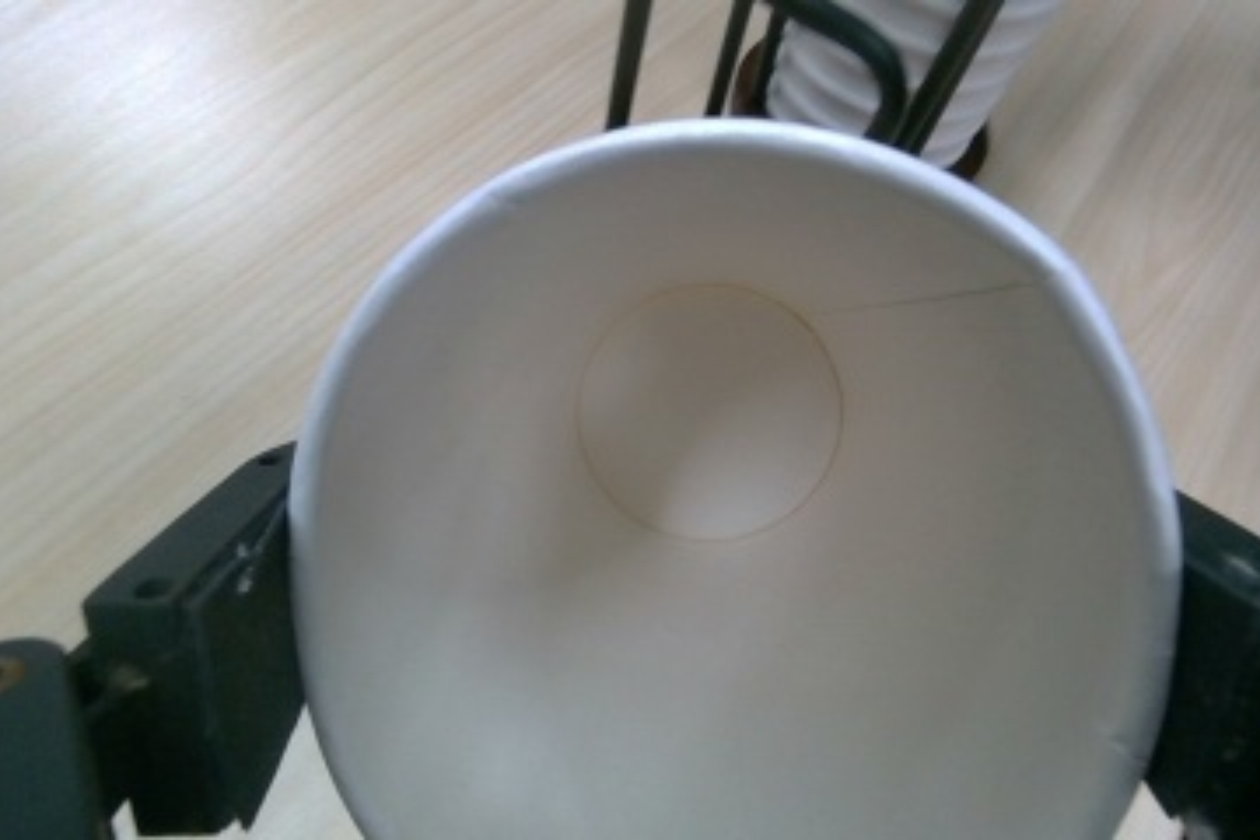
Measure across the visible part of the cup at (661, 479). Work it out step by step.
Physical size ≈ 8.2 cm
Edges: (295, 479), (1167, 479)
Size in pixels = 1167 - 295 = 872 px
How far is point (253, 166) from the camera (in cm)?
28.0
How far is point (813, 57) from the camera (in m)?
0.267
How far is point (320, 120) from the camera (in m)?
0.293
